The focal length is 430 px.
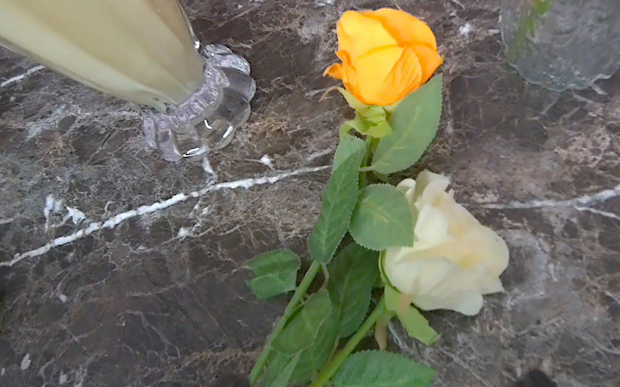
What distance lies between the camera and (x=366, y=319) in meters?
0.247

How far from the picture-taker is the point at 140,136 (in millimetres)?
362

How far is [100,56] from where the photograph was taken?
24.5cm

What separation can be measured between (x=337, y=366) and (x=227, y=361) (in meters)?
0.072

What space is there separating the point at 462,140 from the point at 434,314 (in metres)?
0.101

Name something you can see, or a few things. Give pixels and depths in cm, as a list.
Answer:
- cream rose (449, 249): 20.2 cm

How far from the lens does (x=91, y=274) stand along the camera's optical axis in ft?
1.094

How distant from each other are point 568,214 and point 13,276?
1.261ft

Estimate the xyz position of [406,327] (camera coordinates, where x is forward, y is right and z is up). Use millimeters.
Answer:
(234, 53, -67)

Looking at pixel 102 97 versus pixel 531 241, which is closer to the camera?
pixel 531 241

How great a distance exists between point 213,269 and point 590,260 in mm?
228

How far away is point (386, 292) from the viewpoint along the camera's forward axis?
0.226 meters

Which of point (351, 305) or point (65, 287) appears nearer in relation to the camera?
point (351, 305)

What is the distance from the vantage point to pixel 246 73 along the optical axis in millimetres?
334

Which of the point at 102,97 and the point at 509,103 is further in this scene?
the point at 102,97

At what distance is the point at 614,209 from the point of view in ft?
0.719

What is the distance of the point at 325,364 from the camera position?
0.240 metres

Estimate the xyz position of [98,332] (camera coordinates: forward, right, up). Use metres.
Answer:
(0.316, -0.135, -0.082)
